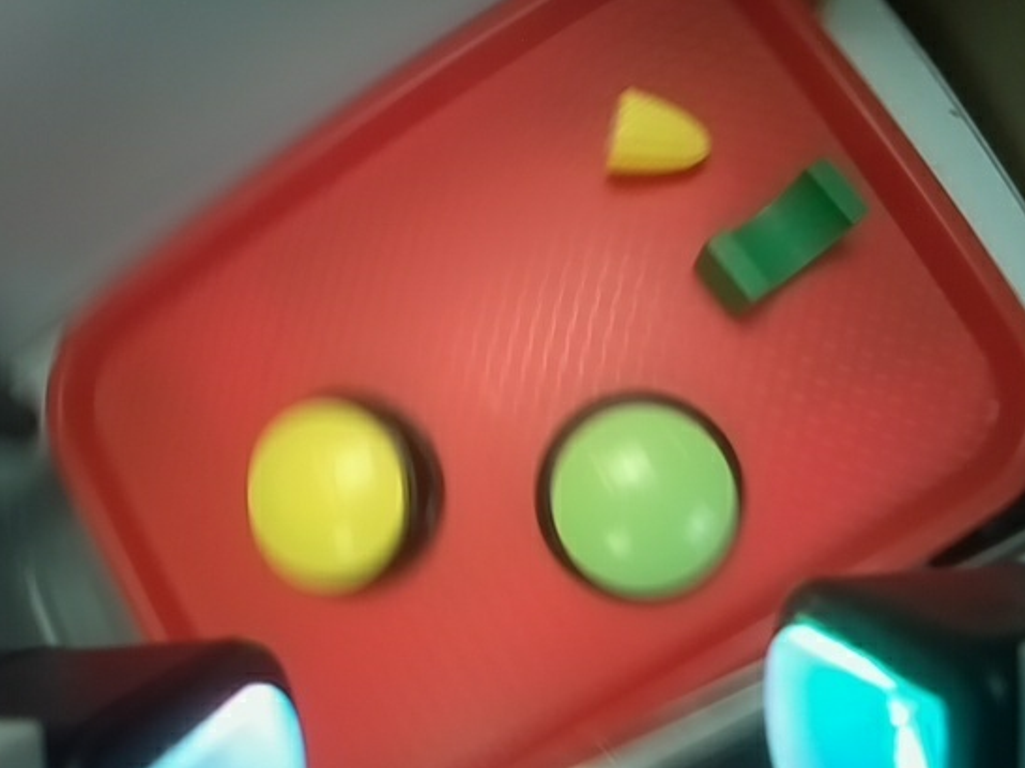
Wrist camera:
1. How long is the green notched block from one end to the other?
6.8 centimetres
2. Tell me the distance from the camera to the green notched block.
25.7 centimetres
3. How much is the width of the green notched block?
2.9 centimetres
